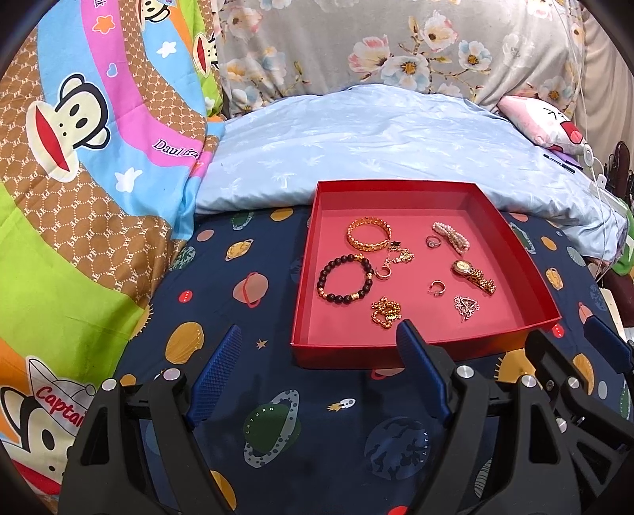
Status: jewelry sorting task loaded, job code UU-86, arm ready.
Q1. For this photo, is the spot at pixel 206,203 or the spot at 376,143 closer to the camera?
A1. the spot at pixel 206,203

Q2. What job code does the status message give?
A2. The job code is UU-86.

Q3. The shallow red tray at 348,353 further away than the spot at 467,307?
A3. nope

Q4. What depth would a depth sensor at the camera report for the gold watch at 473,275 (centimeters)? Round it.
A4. 23 cm

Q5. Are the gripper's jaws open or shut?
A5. The gripper's jaws are open.

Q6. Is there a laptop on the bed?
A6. No, there is no laptop on the bed.

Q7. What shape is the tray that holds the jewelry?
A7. The tray is rectangular.

